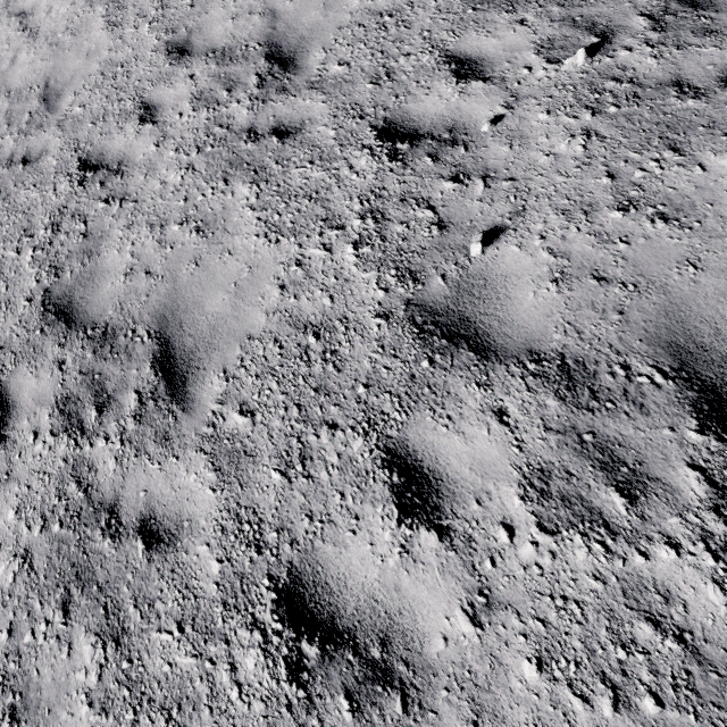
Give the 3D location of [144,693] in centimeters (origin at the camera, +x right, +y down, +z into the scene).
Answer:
(-143, 216, 238)

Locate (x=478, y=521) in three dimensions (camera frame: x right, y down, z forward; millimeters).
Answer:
(714, 981, 2250)

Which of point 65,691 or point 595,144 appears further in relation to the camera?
point 595,144

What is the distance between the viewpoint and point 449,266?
2.93 meters

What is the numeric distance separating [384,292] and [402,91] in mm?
2423

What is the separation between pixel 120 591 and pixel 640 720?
3.26 metres

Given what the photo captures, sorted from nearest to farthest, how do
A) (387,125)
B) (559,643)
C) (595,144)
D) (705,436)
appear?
(559,643) → (705,436) → (595,144) → (387,125)

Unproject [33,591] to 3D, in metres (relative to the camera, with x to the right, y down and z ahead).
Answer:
(-2.58, 1.78, 2.84)

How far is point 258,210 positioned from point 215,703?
3.95 m

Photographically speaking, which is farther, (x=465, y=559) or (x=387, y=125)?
(x=387, y=125)

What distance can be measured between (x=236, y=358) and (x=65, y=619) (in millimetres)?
2283

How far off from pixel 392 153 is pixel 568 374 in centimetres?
261

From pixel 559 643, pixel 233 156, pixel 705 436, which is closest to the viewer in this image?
pixel 559 643

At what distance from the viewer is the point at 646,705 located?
5.88 feet

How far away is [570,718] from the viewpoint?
72.6 inches

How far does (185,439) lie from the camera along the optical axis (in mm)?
2979

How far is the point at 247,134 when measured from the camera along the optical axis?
419 centimetres

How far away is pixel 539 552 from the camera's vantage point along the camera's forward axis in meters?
2.12

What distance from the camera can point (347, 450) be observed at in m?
2.61

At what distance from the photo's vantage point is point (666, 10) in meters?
3.35

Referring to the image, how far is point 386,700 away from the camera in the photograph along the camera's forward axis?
2055mm

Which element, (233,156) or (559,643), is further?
(233,156)

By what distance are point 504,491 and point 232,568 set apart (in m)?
1.92
